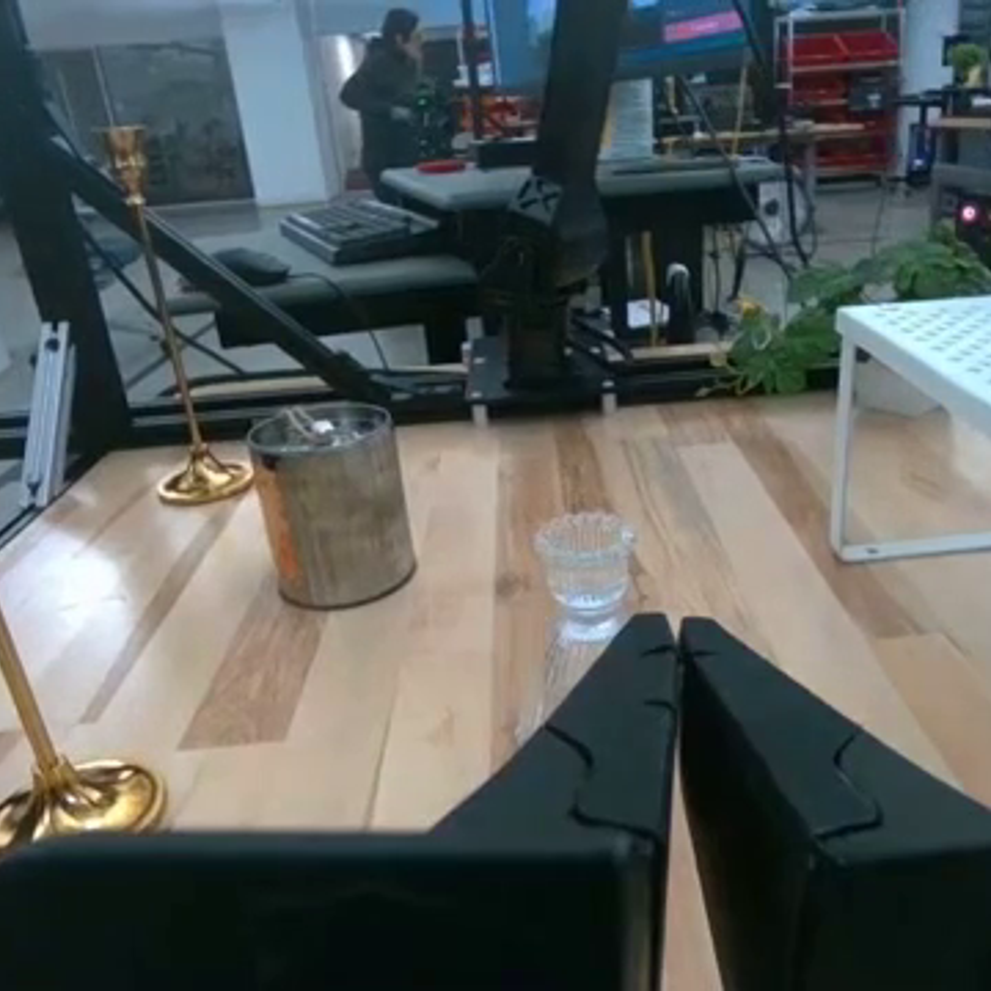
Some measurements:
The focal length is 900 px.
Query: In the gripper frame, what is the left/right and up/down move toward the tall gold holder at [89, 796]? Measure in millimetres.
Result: Adjust 200 mm left and 168 mm down.
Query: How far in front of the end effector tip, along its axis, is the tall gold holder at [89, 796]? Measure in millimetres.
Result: Approximately 178 mm.
